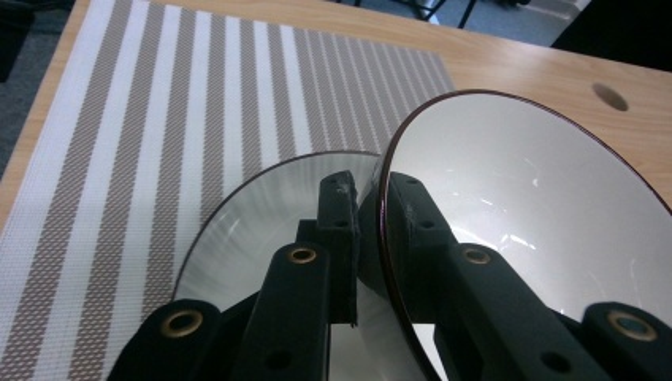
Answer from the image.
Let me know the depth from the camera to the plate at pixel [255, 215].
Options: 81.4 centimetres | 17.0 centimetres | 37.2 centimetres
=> 17.0 centimetres
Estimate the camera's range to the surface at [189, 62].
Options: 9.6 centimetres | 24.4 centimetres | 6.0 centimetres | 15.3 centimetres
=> 24.4 centimetres
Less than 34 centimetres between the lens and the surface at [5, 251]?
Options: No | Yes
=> Yes
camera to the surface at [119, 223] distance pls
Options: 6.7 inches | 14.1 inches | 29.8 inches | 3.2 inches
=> 6.7 inches
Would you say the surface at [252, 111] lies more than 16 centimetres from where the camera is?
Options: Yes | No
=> Yes
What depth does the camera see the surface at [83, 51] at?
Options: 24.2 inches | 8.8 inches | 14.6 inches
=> 8.8 inches
